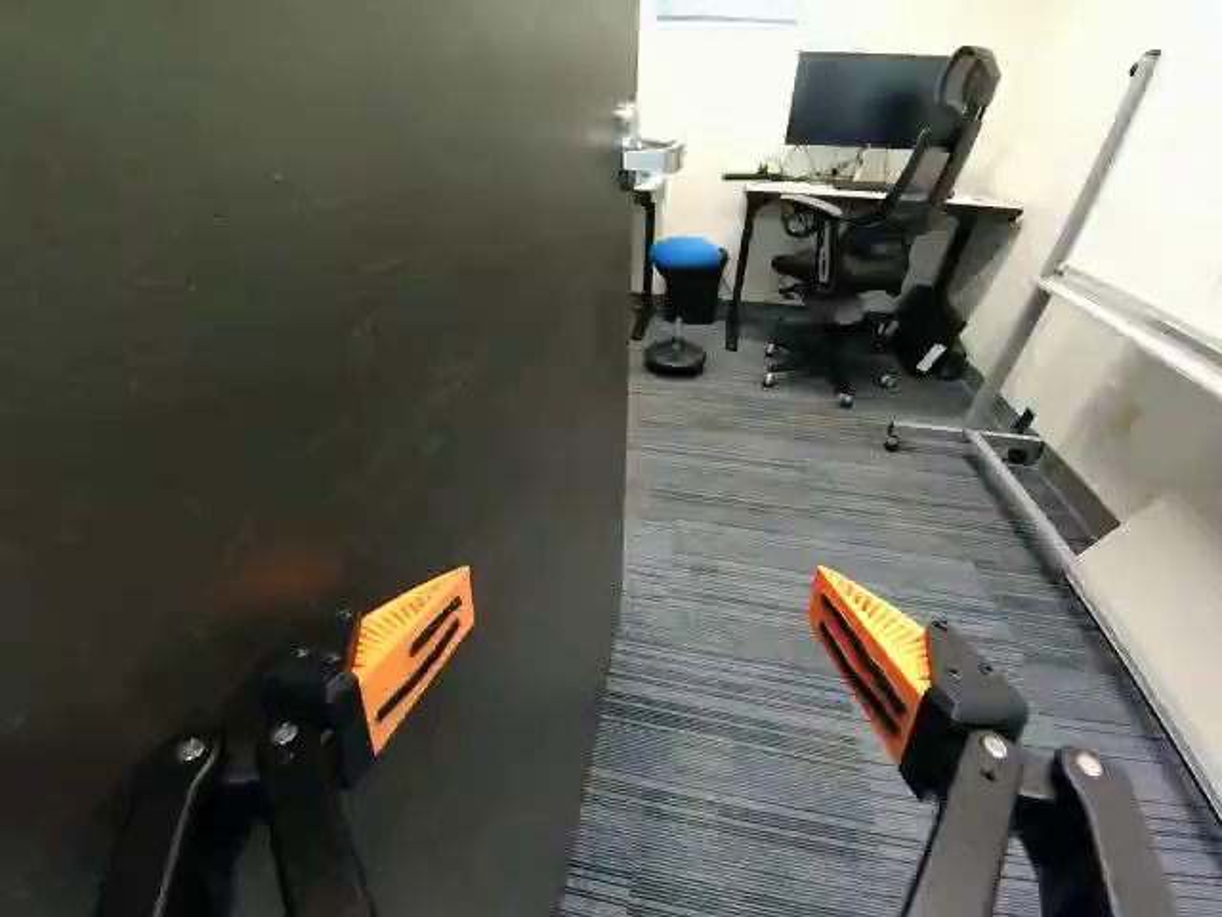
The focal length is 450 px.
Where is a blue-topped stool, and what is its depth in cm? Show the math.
Pixel: (690, 262)
Edges: (683, 375), (689, 238)
Size in the image = √((689 - 683)² + (375 - 238)²) = 137 px
True size ≈ 62.3 cm
Depth = focal length · true size / size in the image = 450 · 62.3 / 137 = 204.6 cm
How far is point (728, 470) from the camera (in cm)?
173.0
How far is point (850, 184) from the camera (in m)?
2.365
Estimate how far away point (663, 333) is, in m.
2.839
